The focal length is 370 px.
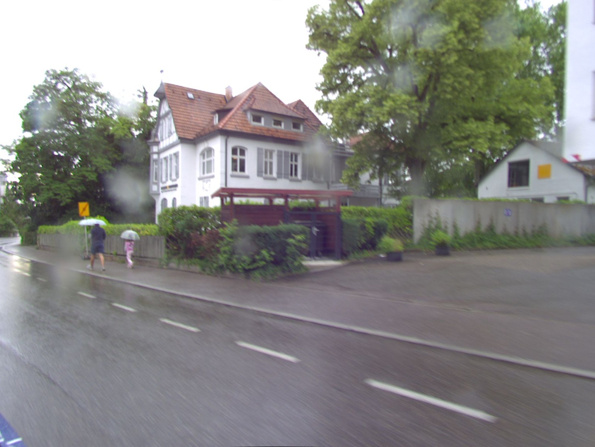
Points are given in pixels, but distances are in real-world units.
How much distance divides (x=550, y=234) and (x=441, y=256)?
8.56 m

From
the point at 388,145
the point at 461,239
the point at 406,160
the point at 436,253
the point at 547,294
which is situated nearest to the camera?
the point at 547,294

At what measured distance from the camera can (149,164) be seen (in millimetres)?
31824

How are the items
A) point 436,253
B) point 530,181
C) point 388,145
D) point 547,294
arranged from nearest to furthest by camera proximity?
point 547,294, point 436,253, point 388,145, point 530,181

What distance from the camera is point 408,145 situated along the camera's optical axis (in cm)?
2422

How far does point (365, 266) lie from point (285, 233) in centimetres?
280

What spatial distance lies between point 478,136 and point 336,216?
404 inches

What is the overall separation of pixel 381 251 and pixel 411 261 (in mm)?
2587

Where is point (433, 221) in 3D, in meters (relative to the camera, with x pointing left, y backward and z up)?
(-5.90, -16.50, 0.09)

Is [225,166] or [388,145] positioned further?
[225,166]

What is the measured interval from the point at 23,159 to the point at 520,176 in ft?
135

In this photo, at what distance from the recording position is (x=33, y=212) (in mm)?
33489

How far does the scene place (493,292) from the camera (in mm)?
7356

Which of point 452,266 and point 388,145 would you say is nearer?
point 452,266

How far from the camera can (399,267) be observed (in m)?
10.7

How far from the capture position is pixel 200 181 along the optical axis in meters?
27.1

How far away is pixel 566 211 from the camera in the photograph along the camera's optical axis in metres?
19.2

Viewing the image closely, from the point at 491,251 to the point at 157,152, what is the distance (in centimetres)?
2686

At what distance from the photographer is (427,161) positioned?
79.6 ft

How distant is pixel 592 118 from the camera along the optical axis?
11344mm

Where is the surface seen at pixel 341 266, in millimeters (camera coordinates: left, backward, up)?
(-1405, -11900, -1345)

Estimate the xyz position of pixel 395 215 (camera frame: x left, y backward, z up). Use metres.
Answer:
(-4.21, -16.25, 0.34)

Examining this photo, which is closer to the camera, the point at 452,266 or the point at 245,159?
the point at 452,266
